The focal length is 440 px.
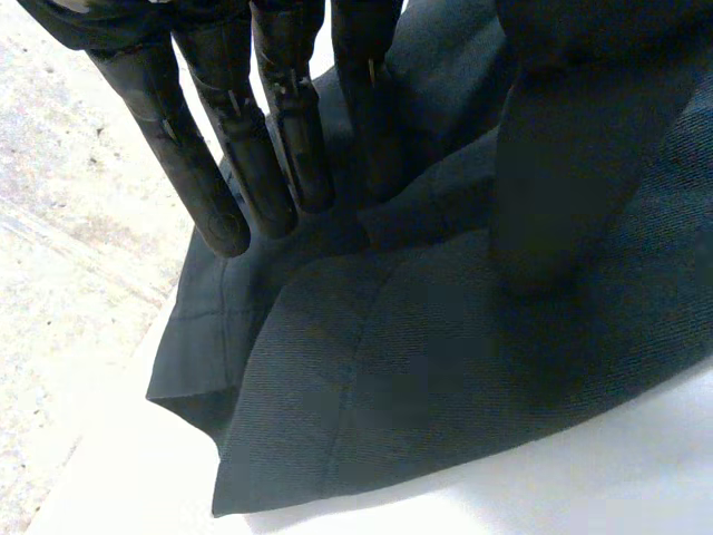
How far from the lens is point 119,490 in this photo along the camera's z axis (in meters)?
0.265

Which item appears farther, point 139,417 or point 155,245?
point 155,245

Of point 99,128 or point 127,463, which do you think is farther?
point 99,128

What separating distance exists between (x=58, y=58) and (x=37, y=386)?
1.202 feet

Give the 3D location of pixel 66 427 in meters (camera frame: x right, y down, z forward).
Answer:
(-0.290, 0.155, 0.431)

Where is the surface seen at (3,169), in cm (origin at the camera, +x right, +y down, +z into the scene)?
(-36.1, -10.4, 44.3)

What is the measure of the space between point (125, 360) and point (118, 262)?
0.111 meters

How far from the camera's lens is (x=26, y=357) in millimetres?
422

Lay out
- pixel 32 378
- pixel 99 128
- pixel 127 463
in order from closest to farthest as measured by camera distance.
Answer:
pixel 127 463 < pixel 32 378 < pixel 99 128

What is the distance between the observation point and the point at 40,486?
409 millimetres

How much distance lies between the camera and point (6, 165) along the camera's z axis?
445mm

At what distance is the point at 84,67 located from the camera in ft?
1.690

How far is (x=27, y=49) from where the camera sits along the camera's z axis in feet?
1.575

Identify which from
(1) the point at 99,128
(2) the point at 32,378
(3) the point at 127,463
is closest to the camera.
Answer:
(3) the point at 127,463

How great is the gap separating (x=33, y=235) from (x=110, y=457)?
0.264 m

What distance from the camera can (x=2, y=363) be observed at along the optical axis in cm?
41.0

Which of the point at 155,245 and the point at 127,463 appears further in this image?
the point at 155,245

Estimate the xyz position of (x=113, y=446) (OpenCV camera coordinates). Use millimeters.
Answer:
(-188, 135, 334)

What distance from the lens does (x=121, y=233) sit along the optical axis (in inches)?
19.83

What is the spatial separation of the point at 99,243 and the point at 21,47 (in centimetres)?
23.0

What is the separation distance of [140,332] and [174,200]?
0.171 meters

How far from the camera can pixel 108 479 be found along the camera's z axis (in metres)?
0.295

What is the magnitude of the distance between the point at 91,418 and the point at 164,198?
0.865ft
